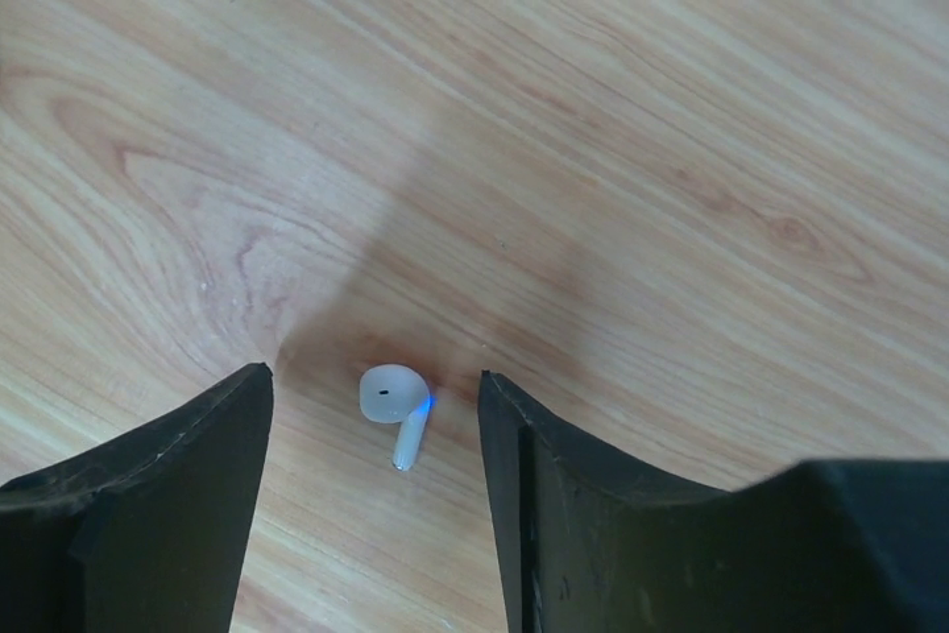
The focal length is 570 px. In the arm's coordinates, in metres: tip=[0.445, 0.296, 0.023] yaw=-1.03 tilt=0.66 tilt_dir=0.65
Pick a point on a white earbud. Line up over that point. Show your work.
White earbud: pixel (394, 396)
Where the gripper would land: (372, 381)
Offset right in the picture ≈ 0.007 m
Offset up in the picture ≈ -0.002 m
Picture right, in the arm's axes = (cos(yaw), sin(yaw)) = (cos(-1.03), sin(-1.03)) = (0.515, -0.857)
Picture up, in the arm's axes = (-sin(yaw), cos(yaw)) = (0.857, 0.515)
Move = offset right × picture right + offset up × picture up = 0.007 × (0.515, -0.857) + (-0.002) × (0.857, 0.515) = (0.002, -0.007) m
Goal = tip + move = (0.445, 0.296) + (0.002, -0.007) = (0.447, 0.289) m
Distance to move = √(0.002² + (-0.007)²) = 0.007 m
Lined up already (within 0.02 m)? 0.007 < 0.02, so yes
